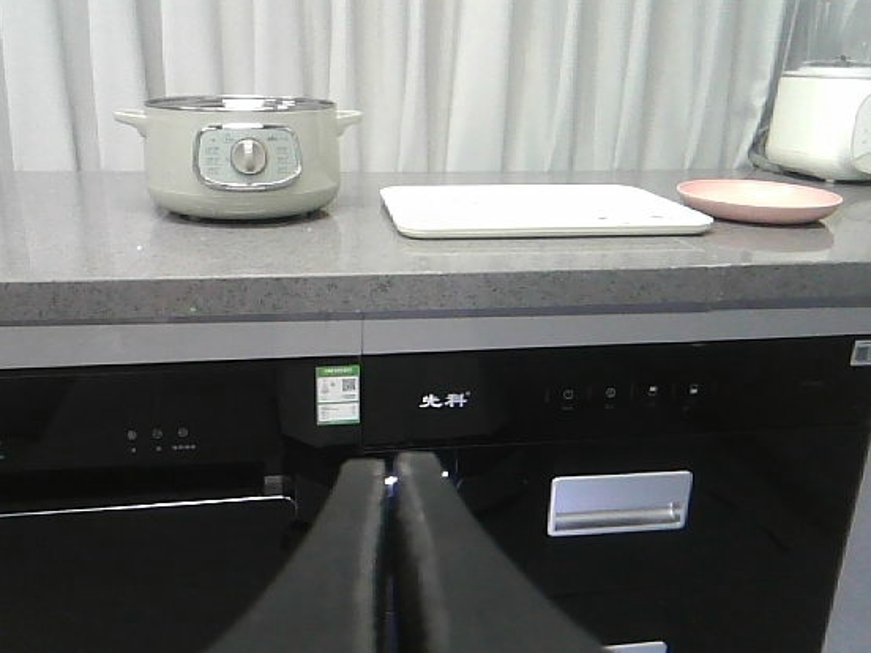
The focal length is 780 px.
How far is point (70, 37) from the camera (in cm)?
124.3
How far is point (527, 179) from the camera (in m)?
1.291
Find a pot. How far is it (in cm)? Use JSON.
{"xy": [224, 156], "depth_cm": 87.5}
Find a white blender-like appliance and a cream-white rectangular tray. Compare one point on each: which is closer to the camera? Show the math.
White blender-like appliance: pixel (838, 117), depth ≈ 122.6 cm
Cream-white rectangular tray: pixel (422, 210), depth ≈ 99.3 cm
Compare the depths: 99.3 < 122.6
Answer: cream-white rectangular tray
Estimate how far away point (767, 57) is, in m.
1.366
